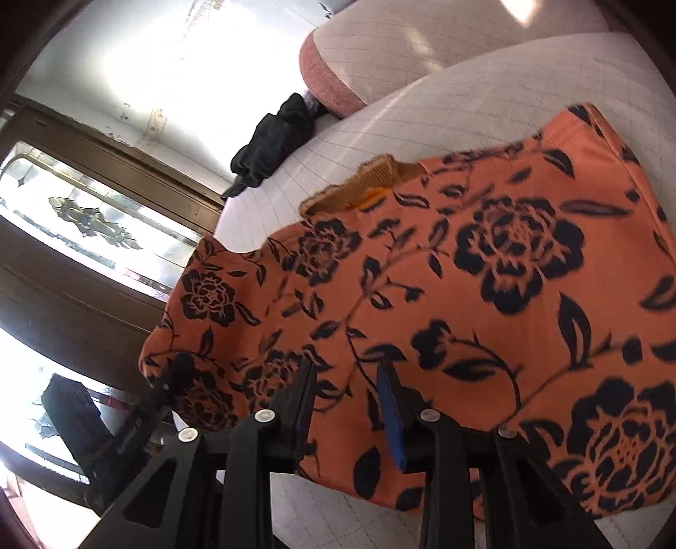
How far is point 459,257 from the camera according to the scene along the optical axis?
150 millimetres

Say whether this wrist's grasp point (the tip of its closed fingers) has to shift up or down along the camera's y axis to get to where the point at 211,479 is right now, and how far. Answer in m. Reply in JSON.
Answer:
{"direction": "down", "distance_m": 0.019}

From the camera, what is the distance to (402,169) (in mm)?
224

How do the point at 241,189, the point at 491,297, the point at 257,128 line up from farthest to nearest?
the point at 241,189
the point at 257,128
the point at 491,297

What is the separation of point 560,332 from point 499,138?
0.186 meters

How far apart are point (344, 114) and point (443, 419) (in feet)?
1.978

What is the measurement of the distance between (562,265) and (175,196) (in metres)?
1.381

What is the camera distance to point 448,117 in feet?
0.761

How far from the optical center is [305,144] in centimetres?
51.1

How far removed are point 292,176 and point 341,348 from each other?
16.48 inches

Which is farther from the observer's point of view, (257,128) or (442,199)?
(257,128)

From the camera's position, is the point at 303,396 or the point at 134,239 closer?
the point at 303,396

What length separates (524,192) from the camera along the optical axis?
0.411 ft

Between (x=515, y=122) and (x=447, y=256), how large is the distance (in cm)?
17.0

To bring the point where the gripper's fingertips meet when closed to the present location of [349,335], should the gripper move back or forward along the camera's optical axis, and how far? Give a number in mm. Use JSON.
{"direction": "forward", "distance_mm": 52}

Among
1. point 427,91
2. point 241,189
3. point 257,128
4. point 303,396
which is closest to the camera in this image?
point 303,396

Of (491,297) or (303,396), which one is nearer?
(303,396)

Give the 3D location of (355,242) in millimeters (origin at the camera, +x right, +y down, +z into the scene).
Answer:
(12, -48, 226)

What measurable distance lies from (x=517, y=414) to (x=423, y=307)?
8.4 centimetres

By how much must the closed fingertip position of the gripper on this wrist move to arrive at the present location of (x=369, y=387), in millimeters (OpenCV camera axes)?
(16, 19, 24)

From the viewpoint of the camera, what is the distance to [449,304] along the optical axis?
0.465 ft

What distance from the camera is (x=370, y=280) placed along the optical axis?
19.3 centimetres

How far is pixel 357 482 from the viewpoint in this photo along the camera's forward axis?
123 mm

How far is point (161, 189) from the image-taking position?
953 mm

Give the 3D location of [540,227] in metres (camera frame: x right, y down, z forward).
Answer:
(0.111, -0.039, 0.112)

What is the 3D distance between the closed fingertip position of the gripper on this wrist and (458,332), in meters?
0.065

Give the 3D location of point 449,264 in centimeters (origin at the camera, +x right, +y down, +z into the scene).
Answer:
(6.7, -2.0, 15.3)
